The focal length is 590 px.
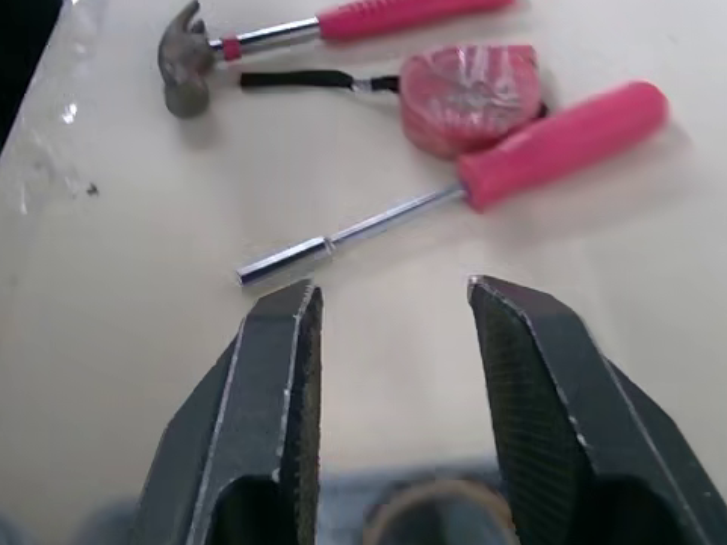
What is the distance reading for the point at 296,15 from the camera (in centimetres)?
30.1

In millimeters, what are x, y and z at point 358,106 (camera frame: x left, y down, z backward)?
(2, -71, -255)

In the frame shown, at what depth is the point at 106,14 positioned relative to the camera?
0.321m

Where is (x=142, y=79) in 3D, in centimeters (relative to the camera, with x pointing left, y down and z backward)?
(10.6, -9.3, -28.0)

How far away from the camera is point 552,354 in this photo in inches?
2.75

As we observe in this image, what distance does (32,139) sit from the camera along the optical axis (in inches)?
10.22

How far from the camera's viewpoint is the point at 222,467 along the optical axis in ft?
0.193

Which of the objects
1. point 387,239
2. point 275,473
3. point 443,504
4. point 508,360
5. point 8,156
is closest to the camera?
point 275,473

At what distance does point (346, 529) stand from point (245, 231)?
112 millimetres

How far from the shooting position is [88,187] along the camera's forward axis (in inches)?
9.33

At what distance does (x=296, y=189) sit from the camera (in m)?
0.226

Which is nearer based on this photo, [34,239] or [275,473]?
[275,473]

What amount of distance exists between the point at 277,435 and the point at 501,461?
4.1 centimetres

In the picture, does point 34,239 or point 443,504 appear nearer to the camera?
point 443,504

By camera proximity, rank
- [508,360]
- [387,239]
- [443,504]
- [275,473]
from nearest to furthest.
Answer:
[275,473] → [508,360] → [443,504] → [387,239]

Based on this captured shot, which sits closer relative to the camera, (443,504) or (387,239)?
(443,504)

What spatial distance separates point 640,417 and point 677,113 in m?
0.212

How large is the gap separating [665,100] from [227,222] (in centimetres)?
17.0

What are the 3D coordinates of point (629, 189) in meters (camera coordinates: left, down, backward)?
(-0.095, -0.030, -0.214)

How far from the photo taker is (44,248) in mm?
219

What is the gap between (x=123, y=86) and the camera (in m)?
0.277

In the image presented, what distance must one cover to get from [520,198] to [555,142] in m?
0.022

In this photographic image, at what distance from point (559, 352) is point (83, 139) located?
0.246 m
